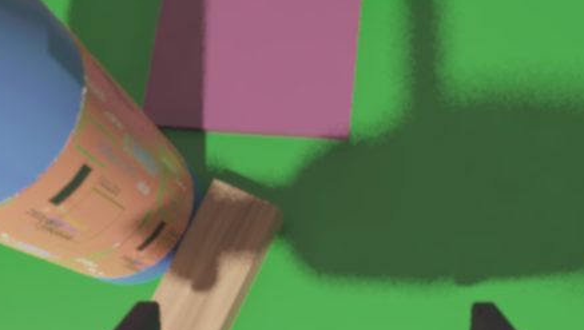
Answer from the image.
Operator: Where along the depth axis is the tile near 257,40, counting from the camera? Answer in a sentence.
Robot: The camera is 26.0 cm from the tile near 257,40.
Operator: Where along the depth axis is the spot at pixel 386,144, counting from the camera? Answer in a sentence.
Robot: The camera is 24.5 cm from the spot at pixel 386,144.
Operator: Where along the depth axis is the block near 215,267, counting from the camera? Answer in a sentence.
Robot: The camera is 22.5 cm from the block near 215,267.
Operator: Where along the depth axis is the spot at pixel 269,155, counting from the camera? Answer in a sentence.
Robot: The camera is 25.0 cm from the spot at pixel 269,155.
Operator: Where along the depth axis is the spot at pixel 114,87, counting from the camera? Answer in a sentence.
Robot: The camera is 17.6 cm from the spot at pixel 114,87.
